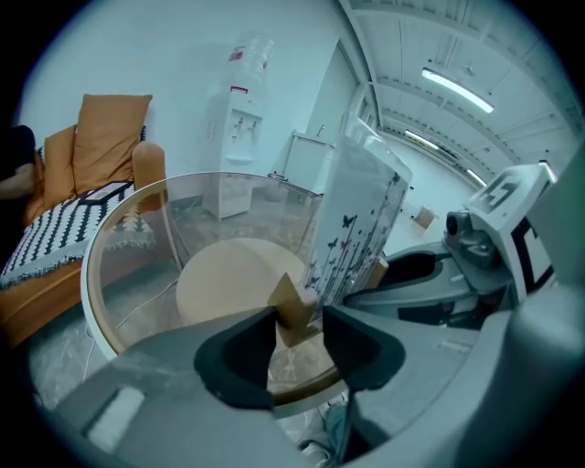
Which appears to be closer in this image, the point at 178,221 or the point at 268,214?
the point at 178,221

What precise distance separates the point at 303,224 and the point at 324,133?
2.214m

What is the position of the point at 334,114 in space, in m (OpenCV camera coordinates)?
(0.657, -2.037, 1.839)

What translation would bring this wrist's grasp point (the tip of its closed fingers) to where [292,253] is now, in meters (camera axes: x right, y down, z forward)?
(-0.020, 0.021, 0.441)

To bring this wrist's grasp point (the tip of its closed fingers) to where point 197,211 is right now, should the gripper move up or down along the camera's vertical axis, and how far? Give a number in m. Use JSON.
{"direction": "up", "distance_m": 0.132}

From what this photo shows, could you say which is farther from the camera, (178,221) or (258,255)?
(258,255)

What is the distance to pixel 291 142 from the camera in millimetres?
1388

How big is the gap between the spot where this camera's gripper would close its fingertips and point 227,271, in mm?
378

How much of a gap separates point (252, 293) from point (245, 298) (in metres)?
0.026

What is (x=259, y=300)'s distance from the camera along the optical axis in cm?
36.8

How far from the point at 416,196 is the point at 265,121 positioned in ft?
17.782

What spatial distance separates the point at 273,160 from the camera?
1359 mm

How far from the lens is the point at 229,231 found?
507 millimetres

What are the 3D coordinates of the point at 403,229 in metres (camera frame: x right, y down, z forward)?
(2.113, -0.107, 2.284)

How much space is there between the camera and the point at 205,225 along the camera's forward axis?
43.1cm

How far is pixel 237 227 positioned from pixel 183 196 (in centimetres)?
22.5

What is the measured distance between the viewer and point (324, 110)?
5.241ft

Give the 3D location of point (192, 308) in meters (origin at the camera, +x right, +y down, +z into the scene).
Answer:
(-0.262, 0.188, 0.281)

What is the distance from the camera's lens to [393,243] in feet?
5.016

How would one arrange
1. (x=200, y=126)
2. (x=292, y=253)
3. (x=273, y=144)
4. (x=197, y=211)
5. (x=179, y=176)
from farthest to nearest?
1. (x=273, y=144)
2. (x=200, y=126)
3. (x=292, y=253)
4. (x=197, y=211)
5. (x=179, y=176)

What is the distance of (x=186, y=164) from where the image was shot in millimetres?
736

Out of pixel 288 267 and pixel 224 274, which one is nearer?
pixel 224 274

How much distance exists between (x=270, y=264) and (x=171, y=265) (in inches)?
17.10

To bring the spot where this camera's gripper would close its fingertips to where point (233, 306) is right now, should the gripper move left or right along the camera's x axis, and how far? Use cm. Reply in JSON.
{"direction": "left", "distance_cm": 17.4}

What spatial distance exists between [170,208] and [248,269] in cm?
30.4

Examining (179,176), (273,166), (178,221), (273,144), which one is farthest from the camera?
(273,166)

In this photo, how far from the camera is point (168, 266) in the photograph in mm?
462
